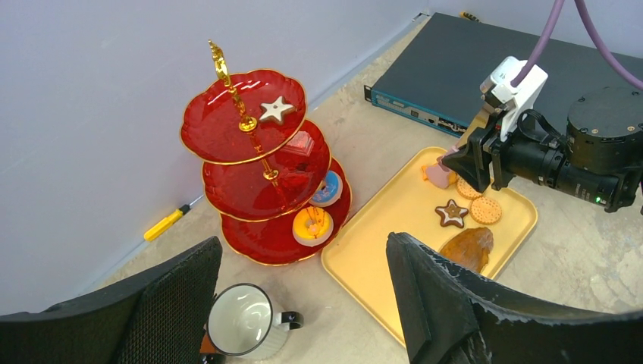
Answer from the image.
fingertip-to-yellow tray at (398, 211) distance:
42.9 cm
